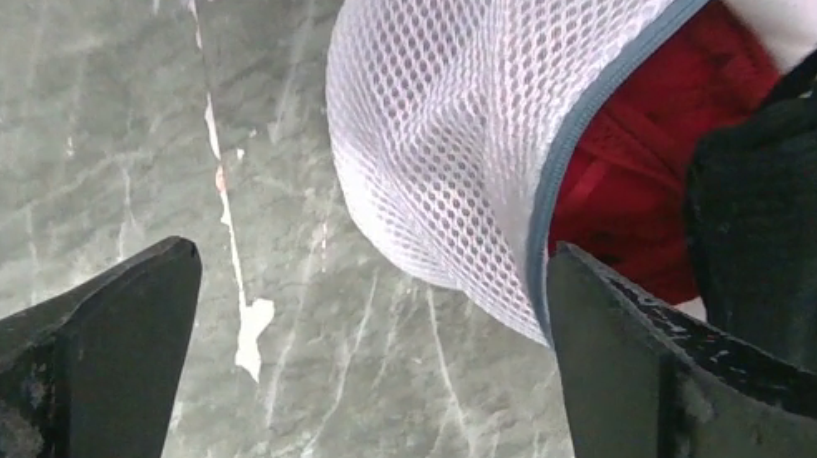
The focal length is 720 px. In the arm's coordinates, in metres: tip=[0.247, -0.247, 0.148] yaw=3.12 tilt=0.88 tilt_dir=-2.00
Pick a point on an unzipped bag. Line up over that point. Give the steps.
Unzipped bag: at (447, 67)
Going straight down, the gripper lands at: (227, 179)
Offset right in the picture ~ 0.038 m
Offset up in the picture ~ 0.040 m
Picture right, in the arm's axes = (cos(yaw), sin(yaw)) = (cos(3.12), sin(3.12)) = (-1.000, 0.022)
Picture up, in the arm's axes = (-sin(yaw), cos(yaw)) = (-0.022, -1.000)
Move = offset right * picture right + offset up * picture up = 0.038 * (-1.000, 0.022) + 0.040 * (-0.022, -1.000) = (-0.039, -0.039) m
Goal = tip + move = (0.247, -0.247) + (-0.039, -0.039) = (0.208, -0.286) m
Distance to move = sqrt((-0.039)**2 + (-0.039)**2) = 0.055 m
Lined up to begin with (within 0.02 m)? 0.055 >= 0.02, so no
